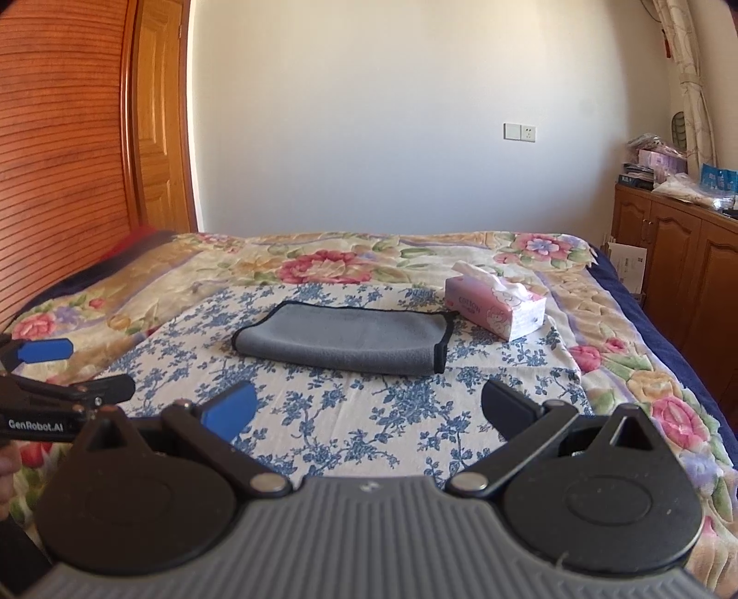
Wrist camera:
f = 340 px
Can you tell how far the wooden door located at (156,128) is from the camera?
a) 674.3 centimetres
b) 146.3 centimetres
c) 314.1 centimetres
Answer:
b
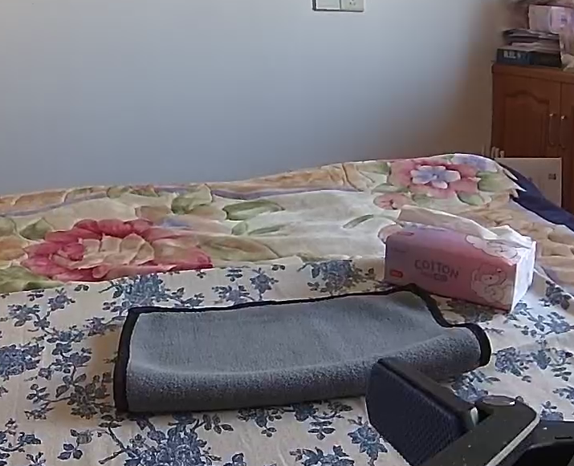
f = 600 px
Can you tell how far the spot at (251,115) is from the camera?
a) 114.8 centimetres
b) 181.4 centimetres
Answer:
b
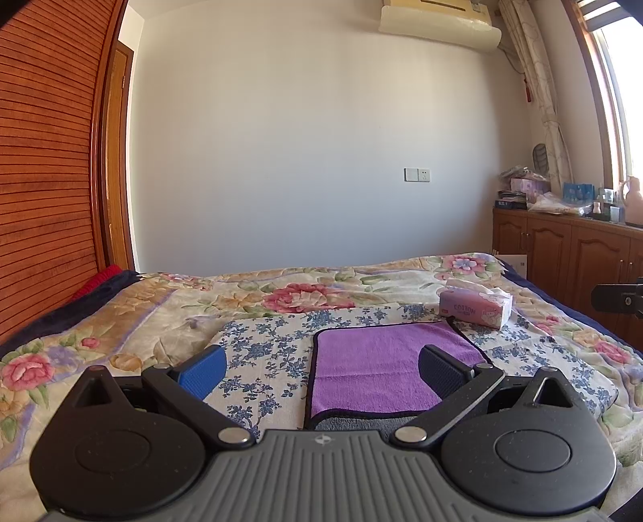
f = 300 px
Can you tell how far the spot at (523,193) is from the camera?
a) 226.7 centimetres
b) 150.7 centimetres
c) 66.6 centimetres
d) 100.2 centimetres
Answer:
b
